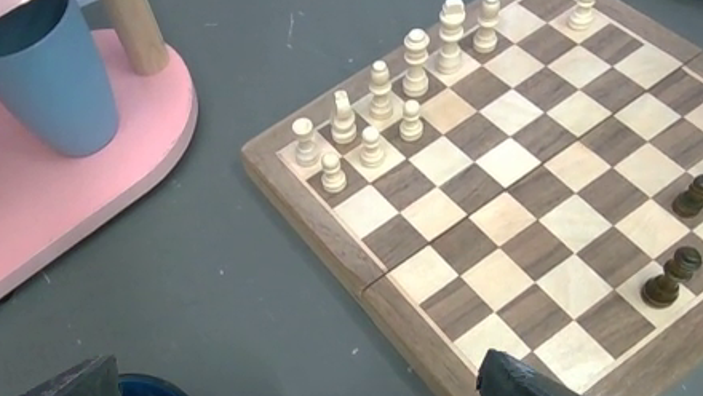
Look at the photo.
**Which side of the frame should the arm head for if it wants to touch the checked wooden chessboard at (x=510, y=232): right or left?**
right

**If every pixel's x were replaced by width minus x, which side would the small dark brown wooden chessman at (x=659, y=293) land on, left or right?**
left

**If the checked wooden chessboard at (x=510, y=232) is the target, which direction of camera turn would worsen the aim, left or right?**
left

